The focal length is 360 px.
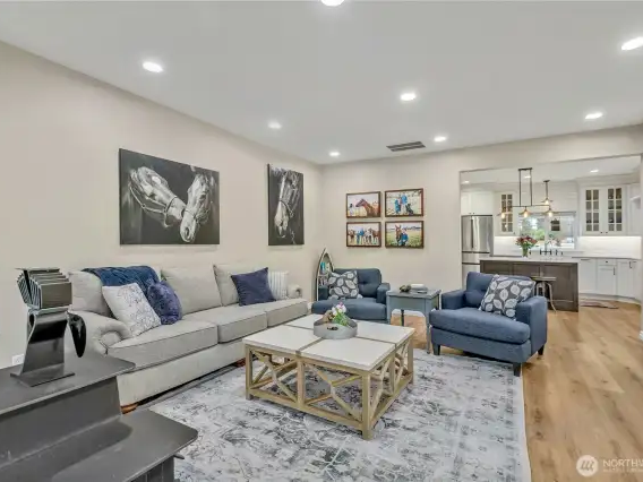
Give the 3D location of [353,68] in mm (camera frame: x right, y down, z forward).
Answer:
(272, -1453, 3018)

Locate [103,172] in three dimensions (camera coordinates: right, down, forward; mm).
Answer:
(-2051, -645, 3354)

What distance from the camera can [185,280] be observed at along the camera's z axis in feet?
12.3

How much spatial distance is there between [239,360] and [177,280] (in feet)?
3.42

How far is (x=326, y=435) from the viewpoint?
7.58 feet

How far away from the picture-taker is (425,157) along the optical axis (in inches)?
232

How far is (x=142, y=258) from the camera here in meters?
3.68

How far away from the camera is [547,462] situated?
6.75 ft

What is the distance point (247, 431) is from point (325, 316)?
1.08 metres

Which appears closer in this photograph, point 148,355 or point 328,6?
point 328,6

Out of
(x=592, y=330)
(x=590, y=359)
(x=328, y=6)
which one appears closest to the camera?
(x=328, y=6)

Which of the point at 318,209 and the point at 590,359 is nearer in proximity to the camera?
the point at 590,359

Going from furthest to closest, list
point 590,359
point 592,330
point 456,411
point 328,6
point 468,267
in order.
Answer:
point 468,267
point 592,330
point 590,359
point 456,411
point 328,6

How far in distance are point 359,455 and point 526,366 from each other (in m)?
2.39

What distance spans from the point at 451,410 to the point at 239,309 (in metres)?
2.28

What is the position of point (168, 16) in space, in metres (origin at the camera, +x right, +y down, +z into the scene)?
(-0.99, -1.46, 2.31)

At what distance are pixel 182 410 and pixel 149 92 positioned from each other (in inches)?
115

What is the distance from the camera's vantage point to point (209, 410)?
2653mm

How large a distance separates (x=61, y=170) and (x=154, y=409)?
6.98 ft

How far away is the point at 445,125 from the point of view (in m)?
4.47

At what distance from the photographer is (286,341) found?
2795mm

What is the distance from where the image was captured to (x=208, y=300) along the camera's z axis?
391 centimetres
